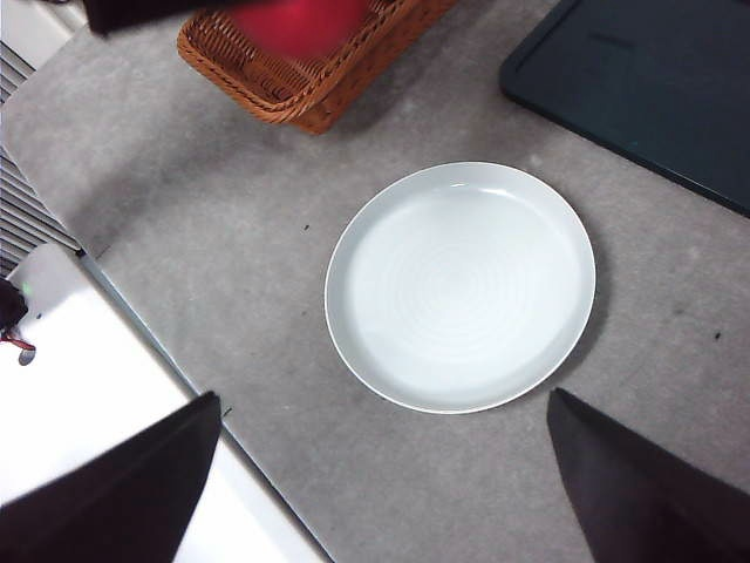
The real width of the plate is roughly 185 millimetres.
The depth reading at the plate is 372 millimetres.
